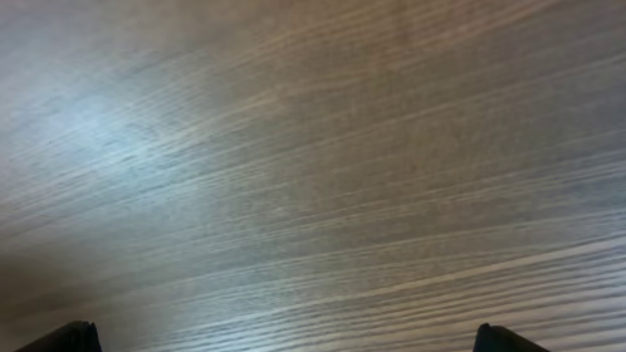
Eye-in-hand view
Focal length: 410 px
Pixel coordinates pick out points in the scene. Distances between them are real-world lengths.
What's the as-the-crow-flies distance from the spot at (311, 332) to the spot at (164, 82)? 18.3 centimeters
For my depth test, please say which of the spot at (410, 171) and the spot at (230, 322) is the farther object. the spot at (230, 322)
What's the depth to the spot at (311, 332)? 26.1 centimeters
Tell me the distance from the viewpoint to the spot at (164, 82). 24.4 centimeters
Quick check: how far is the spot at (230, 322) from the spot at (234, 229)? 6.8 centimeters
